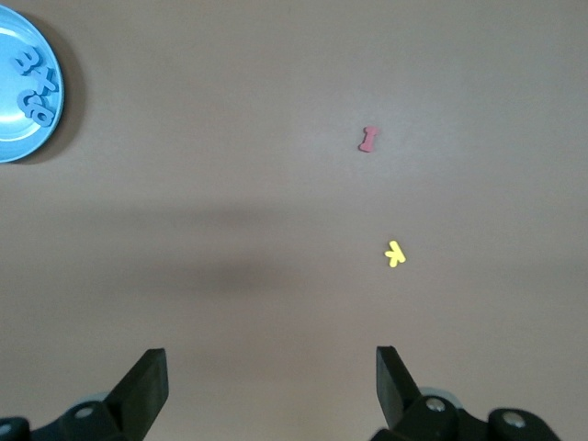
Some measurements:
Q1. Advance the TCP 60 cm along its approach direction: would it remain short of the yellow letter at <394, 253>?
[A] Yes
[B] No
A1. [B]

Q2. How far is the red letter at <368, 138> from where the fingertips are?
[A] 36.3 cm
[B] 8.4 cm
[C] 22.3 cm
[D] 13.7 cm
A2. [A]

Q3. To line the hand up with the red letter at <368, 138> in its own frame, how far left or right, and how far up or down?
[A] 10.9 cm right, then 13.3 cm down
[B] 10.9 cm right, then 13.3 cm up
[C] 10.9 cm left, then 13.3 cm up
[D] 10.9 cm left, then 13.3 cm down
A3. [B]

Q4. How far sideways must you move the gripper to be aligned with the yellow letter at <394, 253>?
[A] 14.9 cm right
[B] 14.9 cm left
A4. [A]

